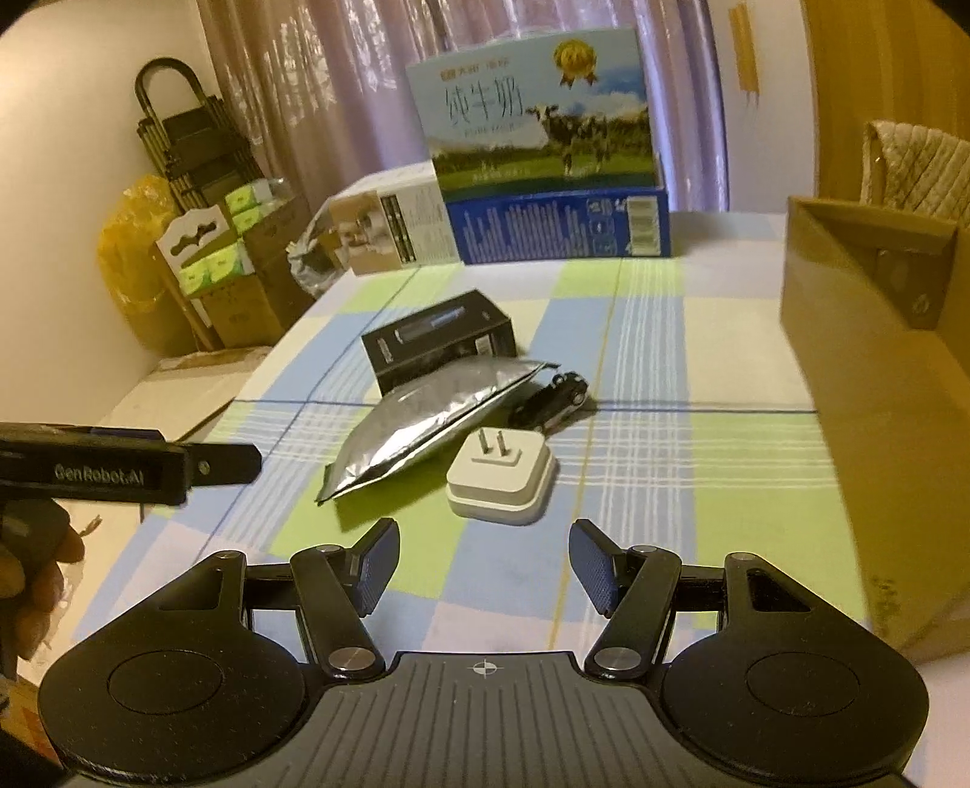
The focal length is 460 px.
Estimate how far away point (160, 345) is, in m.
1.400
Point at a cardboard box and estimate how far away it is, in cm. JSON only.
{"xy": [624, 220], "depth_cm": 49.1}
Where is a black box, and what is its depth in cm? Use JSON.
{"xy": [466, 323], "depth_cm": 40.0}
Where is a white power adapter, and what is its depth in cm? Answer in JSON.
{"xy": [500, 474], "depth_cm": 28.5}
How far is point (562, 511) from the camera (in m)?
0.286
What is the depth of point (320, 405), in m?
0.440
